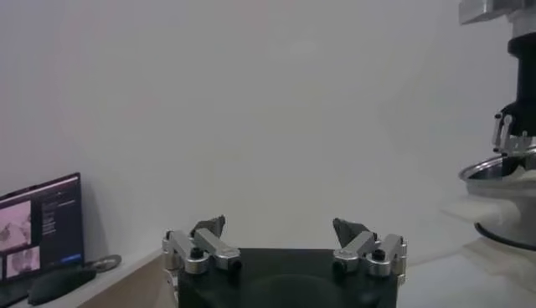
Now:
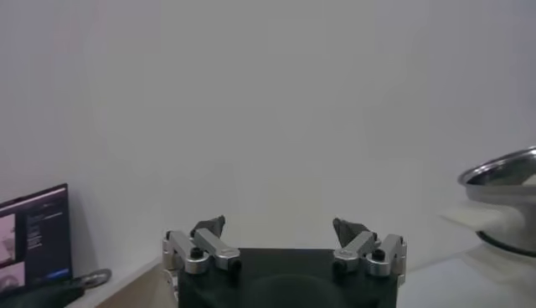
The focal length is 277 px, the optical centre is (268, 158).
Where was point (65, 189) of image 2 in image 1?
[78, 178]
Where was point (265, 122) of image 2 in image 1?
[272, 116]
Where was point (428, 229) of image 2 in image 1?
[431, 225]
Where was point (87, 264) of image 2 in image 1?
[99, 250]
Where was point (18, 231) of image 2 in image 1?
[33, 217]
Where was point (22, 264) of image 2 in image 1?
[37, 248]
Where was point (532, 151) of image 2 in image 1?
[533, 150]
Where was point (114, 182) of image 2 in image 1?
[124, 172]
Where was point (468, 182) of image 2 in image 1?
[469, 177]
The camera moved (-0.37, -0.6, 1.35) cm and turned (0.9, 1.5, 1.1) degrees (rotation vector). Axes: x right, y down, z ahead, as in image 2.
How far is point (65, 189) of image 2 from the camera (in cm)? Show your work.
In image 1: (78, 178)
Lens distortion: small
Without the rotation = (78, 178) rotated by (-0.9, -1.5, -1.1) degrees = (67, 187)
Parallax in x = 67 - 65 = 2 px, too small to triangulate
Depth ~ 76.9 cm
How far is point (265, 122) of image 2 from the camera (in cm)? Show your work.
In image 1: (272, 116)
Lens distortion: small
Without the rotation = (272, 116) rotated by (-0.9, -1.5, -1.1) degrees = (264, 120)
Parallax in y = 120 - 122 = -2 px, too small to triangulate
Depth ~ 70.5 cm
